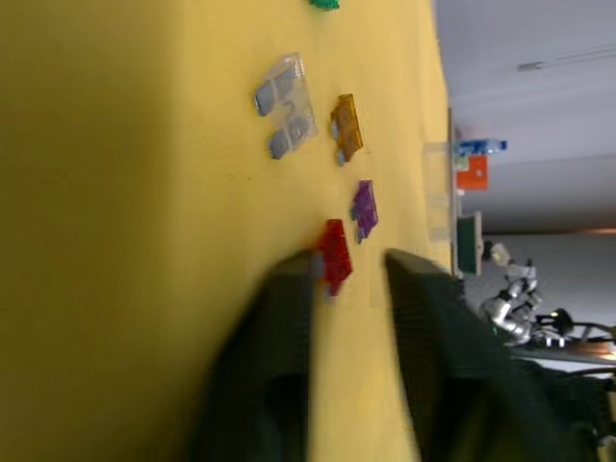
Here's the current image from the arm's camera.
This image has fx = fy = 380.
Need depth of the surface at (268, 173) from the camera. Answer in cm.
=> 8.2cm.
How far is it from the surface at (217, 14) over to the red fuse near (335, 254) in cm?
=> About 5.9cm.
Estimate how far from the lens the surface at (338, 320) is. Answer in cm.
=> 11.9cm or so.
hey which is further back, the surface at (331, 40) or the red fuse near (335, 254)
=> The surface at (331, 40) is further.
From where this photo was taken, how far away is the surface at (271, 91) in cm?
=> Looks like 8.0cm.
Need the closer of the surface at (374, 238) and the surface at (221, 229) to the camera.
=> The nearer one is the surface at (221, 229).
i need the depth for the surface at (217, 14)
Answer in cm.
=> I'd say 6.7cm.
